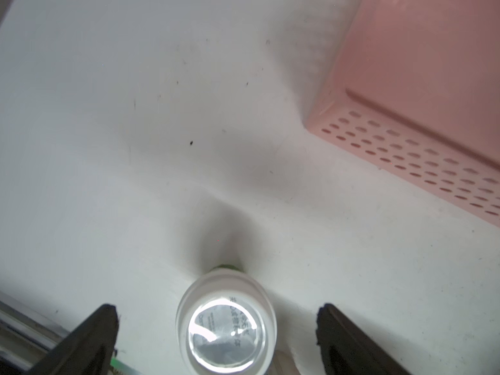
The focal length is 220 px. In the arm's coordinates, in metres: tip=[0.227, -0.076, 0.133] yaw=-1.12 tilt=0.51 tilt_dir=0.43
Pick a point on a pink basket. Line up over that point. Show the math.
Pink basket: at (422, 104)
Where the gripper would land: (217, 269)
Offset right in the image ≈ 0.210 m
Offset up in the image ≈ 0.135 m
Image right, in the arm's axes = (cos(yaw), sin(yaw)) = (cos(-1.12), sin(-1.12)) = (0.436, -0.900)
Image up, in the arm's axes = (-sin(yaw), cos(yaw)) = (0.900, 0.436)
Move = offset right * image right + offset up * image up = 0.210 * (0.436, -0.900) + 0.135 * (0.900, 0.436) = (0.213, -0.130) m
New position = tip + move = (0.227, -0.076) + (0.213, -0.130) = (0.440, -0.206) m
Distance to move = sqrt(0.213^2 + (-0.130)^2) = 0.250 m
Already lined up (within 0.02 m)? 0.250 >= 0.02, so no
